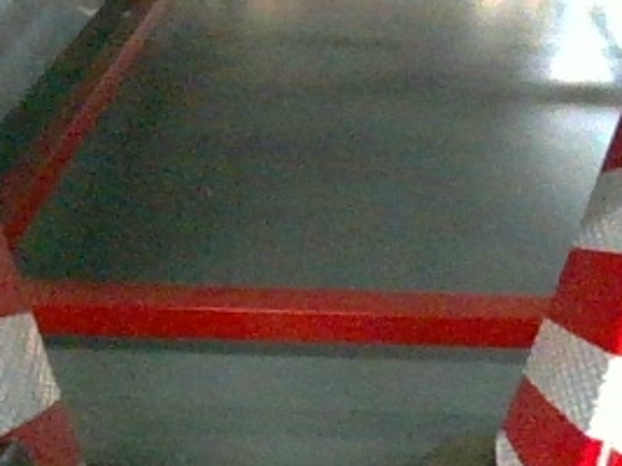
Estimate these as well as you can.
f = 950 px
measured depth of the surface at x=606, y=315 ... 57 cm
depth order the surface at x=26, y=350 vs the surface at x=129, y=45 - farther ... the surface at x=129, y=45
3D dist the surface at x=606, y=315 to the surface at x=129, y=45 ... 118 cm
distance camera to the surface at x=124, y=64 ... 154 cm
